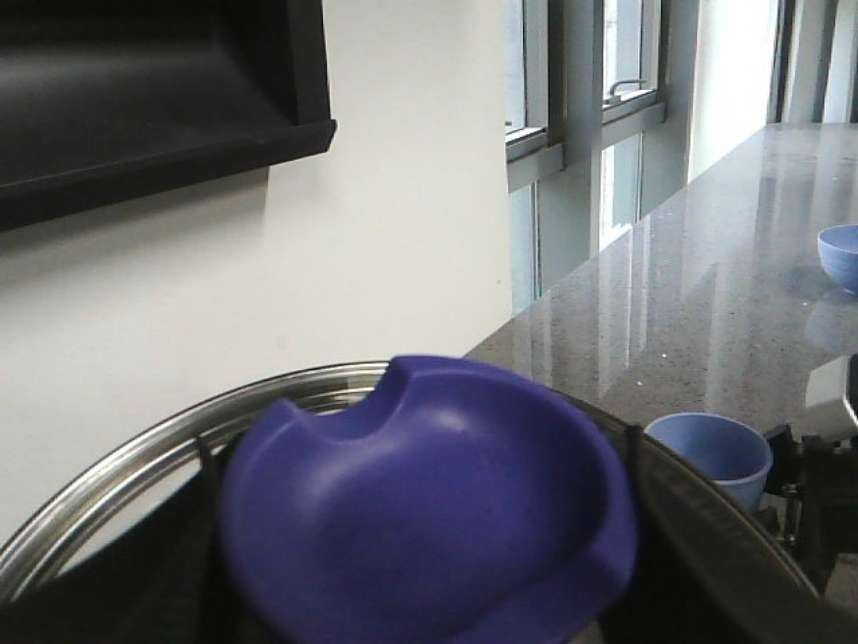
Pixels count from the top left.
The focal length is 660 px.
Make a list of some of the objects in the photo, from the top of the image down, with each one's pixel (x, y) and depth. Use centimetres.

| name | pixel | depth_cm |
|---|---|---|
| black shelf | [103, 102] | 37.9 |
| blue bowl | [460, 501] | 8.9 |

